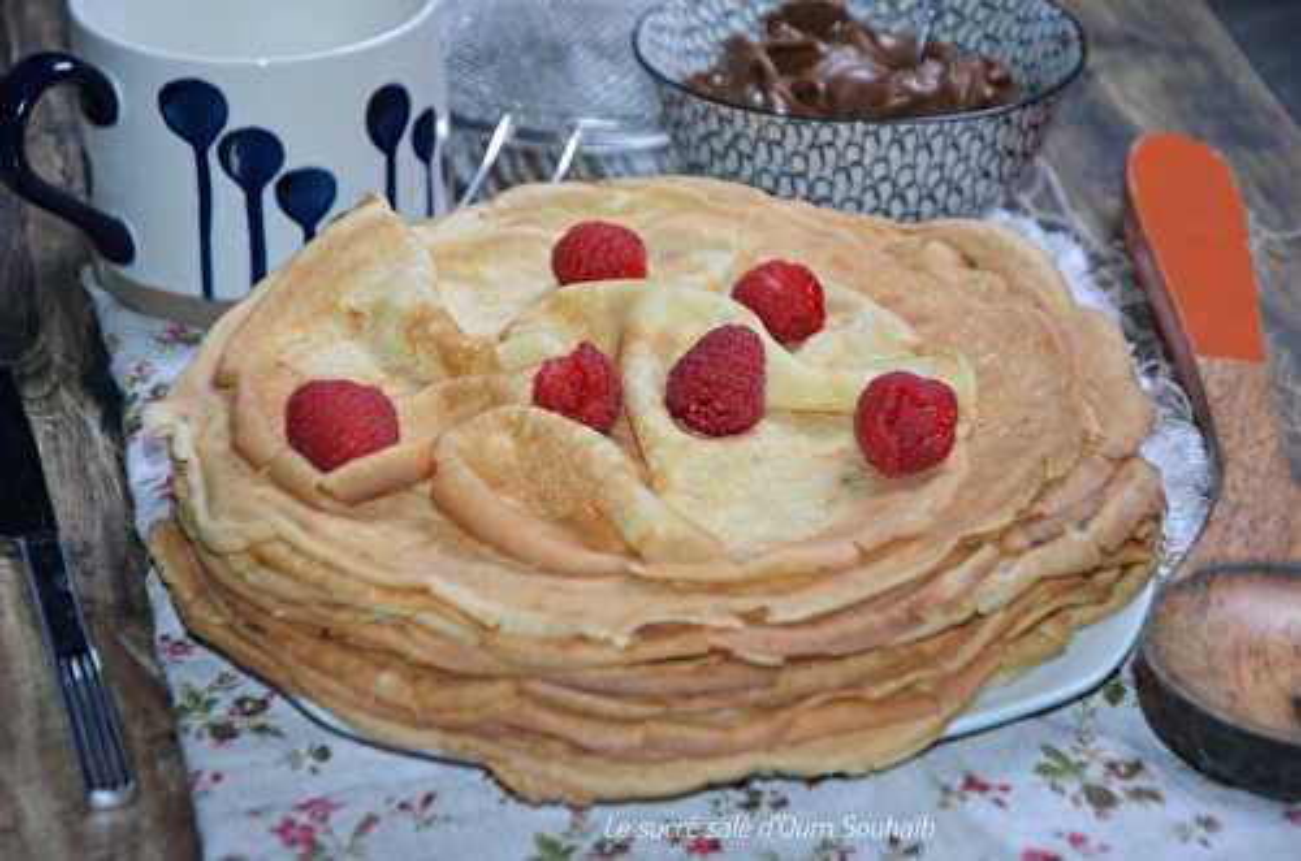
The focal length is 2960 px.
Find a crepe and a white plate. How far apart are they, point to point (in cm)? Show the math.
Crepe: at (651, 516), depth ≈ 69.5 cm
White plate: at (987, 711), depth ≈ 70.5 cm
Gap across the image ≈ 9.3 cm
Depth gap = 70.5 - 69.5 = 1.0 cm
Straight-line distance = √(gap across the image² + depth gap²) = √(9.3² + 1.0²) = 9.4 cm
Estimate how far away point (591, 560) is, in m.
0.690
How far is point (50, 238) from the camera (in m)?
0.970
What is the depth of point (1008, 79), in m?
0.975
